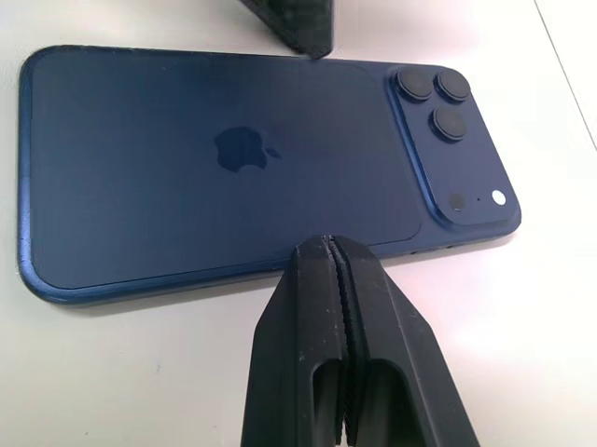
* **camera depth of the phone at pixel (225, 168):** 4.1 inches
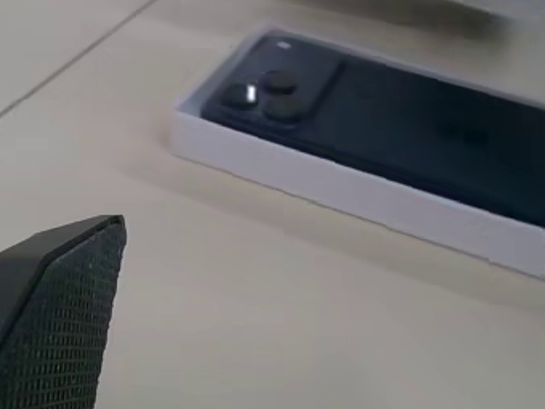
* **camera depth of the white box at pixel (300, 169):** 9.6 inches
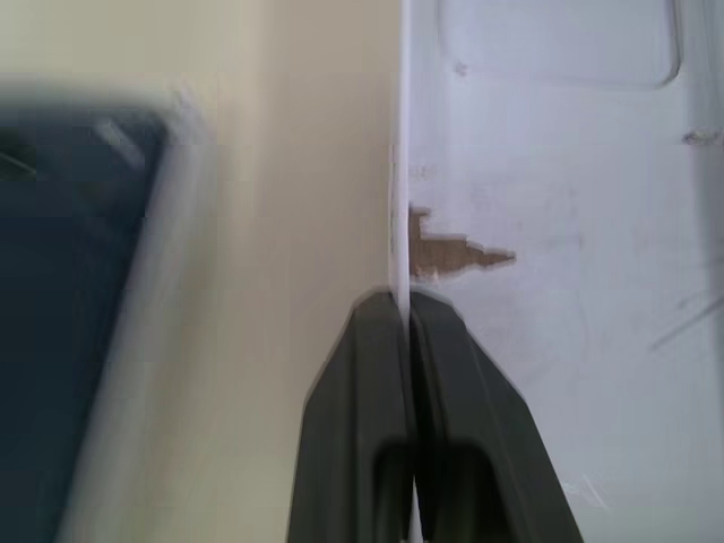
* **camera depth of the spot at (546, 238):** 5.0 inches
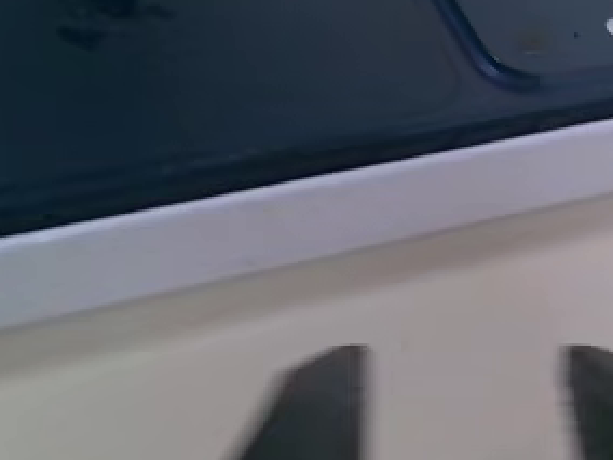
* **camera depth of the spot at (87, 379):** 5.7 inches
